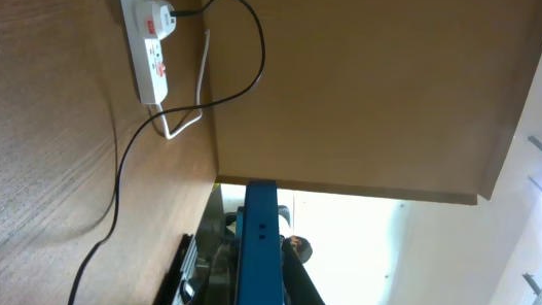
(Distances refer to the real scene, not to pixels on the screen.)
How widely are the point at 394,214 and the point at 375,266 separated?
2.183 feet

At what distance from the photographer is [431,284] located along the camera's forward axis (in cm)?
339.8

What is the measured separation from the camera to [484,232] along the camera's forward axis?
118.50 inches

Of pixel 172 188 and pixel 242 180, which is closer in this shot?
pixel 172 188

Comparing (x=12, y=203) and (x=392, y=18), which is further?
(x=392, y=18)

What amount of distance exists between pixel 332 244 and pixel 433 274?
1.016 m

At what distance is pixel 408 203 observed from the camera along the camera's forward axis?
2995 mm

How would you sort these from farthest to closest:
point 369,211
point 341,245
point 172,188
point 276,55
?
point 341,245 > point 369,211 > point 276,55 > point 172,188

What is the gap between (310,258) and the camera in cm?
348.1

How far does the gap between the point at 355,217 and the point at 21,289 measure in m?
3.068

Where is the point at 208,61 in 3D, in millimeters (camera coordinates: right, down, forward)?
(-172, -248, 898)

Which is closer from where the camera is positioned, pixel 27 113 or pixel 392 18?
pixel 27 113

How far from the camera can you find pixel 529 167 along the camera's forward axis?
265.3 centimetres

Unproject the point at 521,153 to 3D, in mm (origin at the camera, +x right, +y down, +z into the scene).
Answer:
(1926, 3, 2606)

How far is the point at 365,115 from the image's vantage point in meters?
0.913

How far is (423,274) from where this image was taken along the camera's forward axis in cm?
335.5

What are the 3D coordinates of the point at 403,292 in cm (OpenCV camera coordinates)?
(136.2, 143.3, 351.3)

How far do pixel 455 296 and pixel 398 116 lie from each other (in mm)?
3293

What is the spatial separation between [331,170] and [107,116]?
72.7 centimetres

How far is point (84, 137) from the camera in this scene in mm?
376

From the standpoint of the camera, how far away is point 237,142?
1021 millimetres

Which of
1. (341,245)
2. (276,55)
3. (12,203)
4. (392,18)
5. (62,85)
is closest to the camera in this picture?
(12,203)

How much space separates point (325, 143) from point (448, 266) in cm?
295.9
